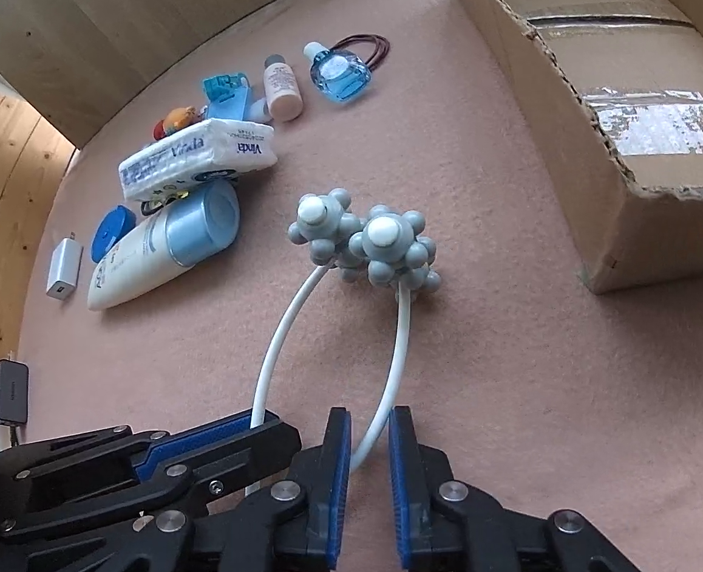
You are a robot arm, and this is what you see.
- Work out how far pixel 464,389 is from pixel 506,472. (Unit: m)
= 0.032
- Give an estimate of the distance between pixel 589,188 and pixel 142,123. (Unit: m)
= 0.413
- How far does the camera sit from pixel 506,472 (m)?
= 0.105
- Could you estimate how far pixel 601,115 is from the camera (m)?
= 0.127
